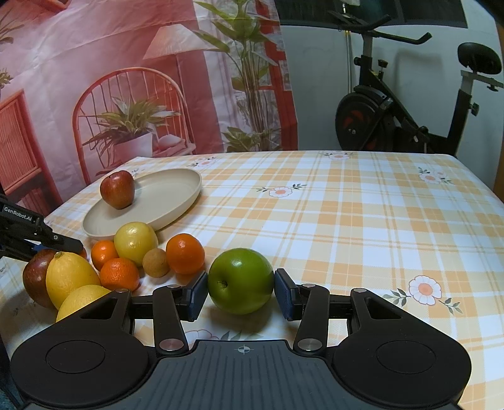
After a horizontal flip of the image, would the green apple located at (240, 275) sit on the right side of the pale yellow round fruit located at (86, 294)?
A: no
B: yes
A
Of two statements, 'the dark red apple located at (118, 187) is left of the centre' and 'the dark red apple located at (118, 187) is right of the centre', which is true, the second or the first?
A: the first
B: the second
A
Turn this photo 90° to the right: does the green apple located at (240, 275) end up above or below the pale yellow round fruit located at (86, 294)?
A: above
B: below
B
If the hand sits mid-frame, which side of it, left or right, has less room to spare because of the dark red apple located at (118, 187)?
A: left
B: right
A
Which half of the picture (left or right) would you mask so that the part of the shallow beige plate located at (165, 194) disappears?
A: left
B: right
A
